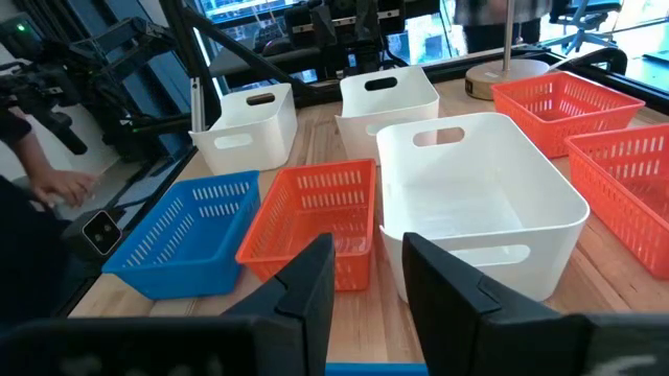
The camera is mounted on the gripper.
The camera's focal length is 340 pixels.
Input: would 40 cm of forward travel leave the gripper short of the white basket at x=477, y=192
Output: no
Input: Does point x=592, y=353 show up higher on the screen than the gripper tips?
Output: no
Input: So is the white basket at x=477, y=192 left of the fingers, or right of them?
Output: right
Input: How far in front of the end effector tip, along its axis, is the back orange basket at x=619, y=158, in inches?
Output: 9.3 in
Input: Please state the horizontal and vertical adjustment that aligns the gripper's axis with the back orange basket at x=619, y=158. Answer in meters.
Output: right by 0.274 m and down by 0.035 m
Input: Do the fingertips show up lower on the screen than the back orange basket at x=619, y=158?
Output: yes
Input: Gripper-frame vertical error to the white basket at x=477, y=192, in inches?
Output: down by 3.2 in
